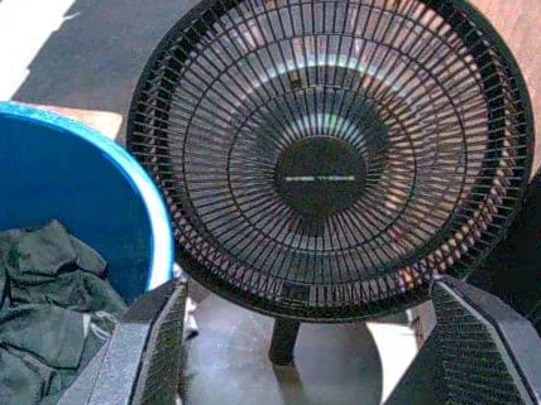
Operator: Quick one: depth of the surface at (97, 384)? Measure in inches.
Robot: 3.0 in, roughly.
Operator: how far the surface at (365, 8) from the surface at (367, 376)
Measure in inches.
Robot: About 24.0 in, straight-line.
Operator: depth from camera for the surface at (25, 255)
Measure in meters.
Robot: It's roughly 0.427 m from the lens.
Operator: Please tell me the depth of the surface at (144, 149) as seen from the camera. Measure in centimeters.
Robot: Maybe 44.2 cm.
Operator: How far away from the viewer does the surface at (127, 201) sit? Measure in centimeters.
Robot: 37.7 cm from the camera.
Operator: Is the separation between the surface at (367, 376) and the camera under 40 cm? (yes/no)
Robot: No.
